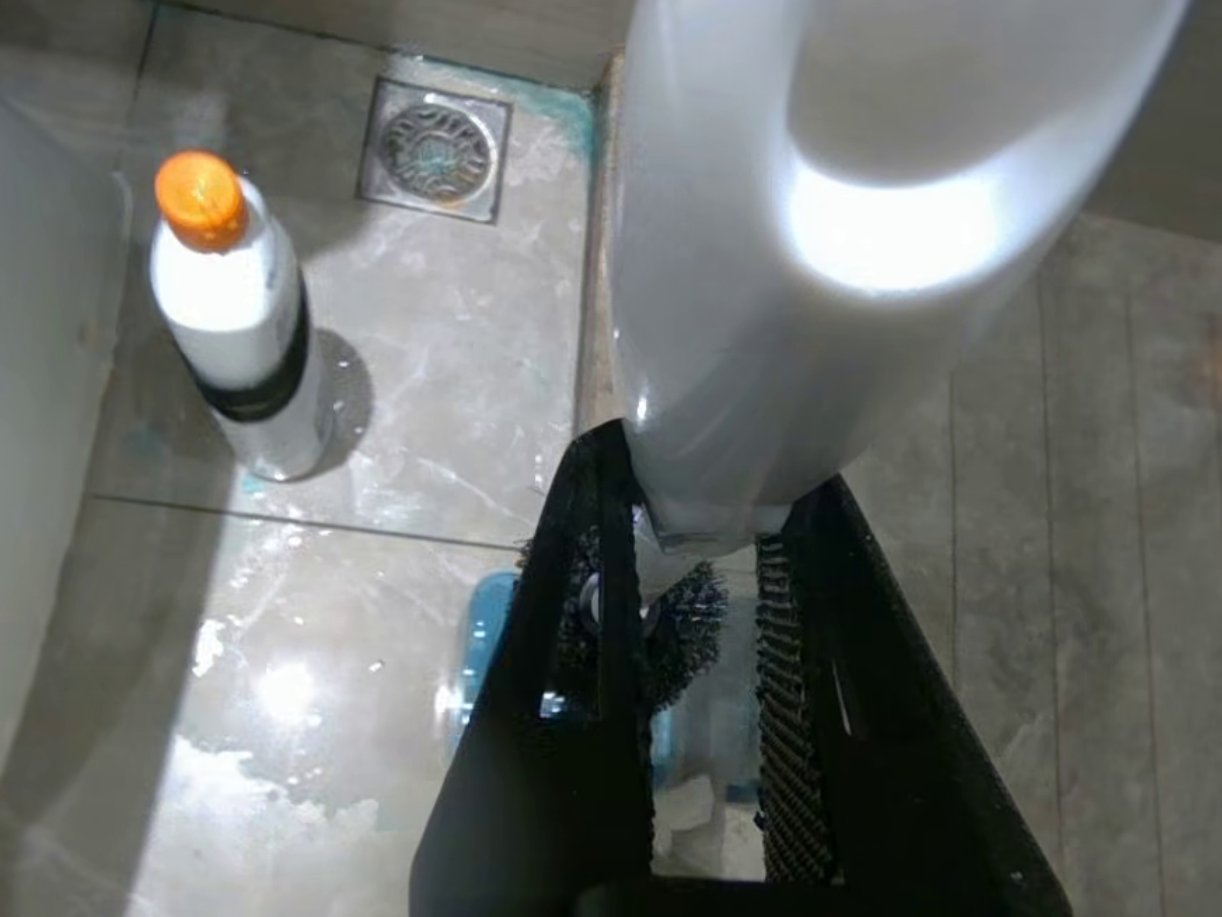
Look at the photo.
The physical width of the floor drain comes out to 10.1 centimetres.
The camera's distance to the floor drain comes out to 67.4 centimetres.
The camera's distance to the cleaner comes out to 38.3 centimetres.
